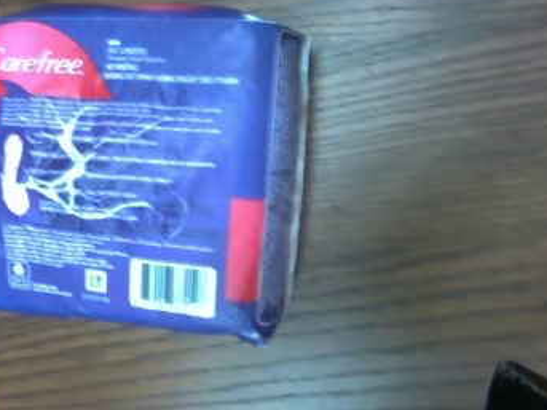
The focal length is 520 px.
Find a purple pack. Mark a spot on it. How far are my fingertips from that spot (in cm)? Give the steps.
Where the fingertips would meet: at (231, 388), depth ≈ 9.5 cm
Purple pack: at (139, 115), depth ≈ 18.2 cm
Forward = object depth - fingertip depth = 18.2 - 9.5 = 8.7 cm
Right of the fingertips ≈ -3.3 cm
Down from the fingertips ≈ -6.4 cm
Distance = sqrt(forward^2 + right^2 + down^2) = sqrt(8.7^2 + (-3.3)^2 + (-6.4)^2) = 11.3 cm
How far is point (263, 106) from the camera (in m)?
0.178
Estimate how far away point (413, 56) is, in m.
0.212
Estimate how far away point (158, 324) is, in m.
0.195
